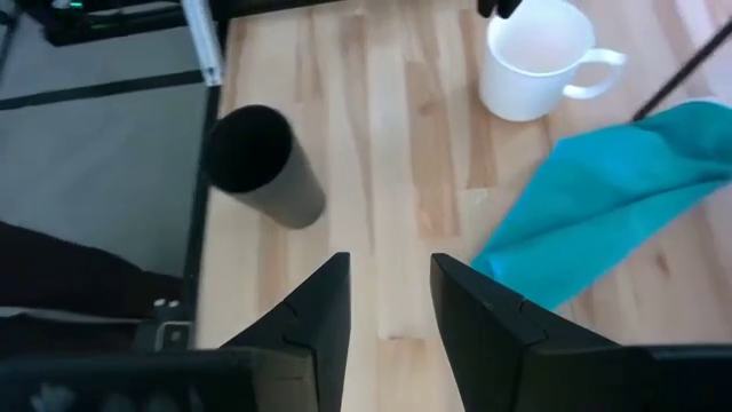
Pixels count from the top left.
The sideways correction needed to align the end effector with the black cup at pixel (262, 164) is 4.2 inches left.
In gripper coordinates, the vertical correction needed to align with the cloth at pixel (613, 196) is 2.2 inches down.
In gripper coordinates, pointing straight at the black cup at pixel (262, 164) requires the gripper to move down.
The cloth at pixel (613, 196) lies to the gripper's right.
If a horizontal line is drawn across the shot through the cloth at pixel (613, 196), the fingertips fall below it.
